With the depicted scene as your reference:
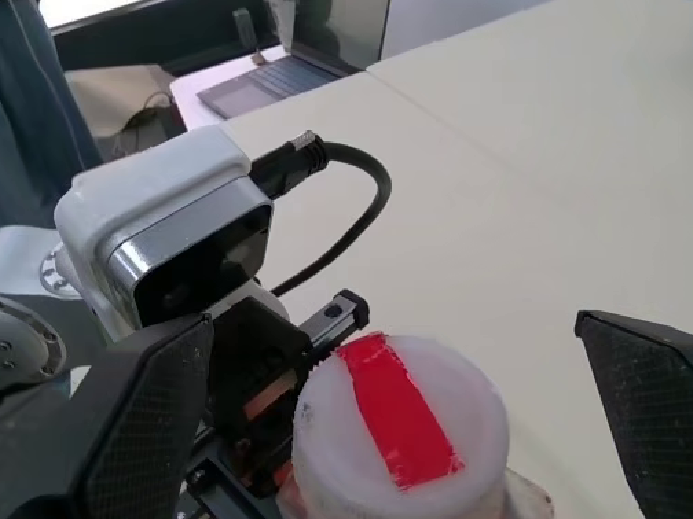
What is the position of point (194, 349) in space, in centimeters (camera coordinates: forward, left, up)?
(9.1, 2.6, -1.5)

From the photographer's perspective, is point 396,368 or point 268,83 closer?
point 396,368

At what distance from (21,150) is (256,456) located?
3.814 feet

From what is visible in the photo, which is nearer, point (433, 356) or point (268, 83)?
point (433, 356)

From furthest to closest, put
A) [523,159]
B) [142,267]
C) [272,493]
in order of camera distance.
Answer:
1. [523,159]
2. [272,493]
3. [142,267]

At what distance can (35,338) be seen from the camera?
0.226 m

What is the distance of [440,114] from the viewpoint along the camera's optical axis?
0.593 meters

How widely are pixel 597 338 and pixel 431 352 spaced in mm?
30

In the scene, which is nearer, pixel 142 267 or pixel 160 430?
pixel 160 430

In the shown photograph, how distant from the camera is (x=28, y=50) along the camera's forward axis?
39.76 inches

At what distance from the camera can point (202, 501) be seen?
15.4cm

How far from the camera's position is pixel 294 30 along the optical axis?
47.22 inches

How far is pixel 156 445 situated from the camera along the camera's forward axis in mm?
73

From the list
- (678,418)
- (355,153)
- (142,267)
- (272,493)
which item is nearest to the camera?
(678,418)

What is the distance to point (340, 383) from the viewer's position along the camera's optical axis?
0.102 meters

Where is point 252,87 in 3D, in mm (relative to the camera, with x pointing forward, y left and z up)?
(1087, 187, 342)

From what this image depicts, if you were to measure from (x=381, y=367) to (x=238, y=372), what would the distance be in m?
0.060

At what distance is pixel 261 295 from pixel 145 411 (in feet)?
0.305

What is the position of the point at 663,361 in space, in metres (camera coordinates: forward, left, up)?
(0.077, -0.046, -0.015)

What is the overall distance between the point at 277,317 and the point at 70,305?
0.368ft

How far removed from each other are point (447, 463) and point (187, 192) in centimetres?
8.7

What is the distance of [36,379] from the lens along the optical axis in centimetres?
24.3

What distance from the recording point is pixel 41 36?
1.038m
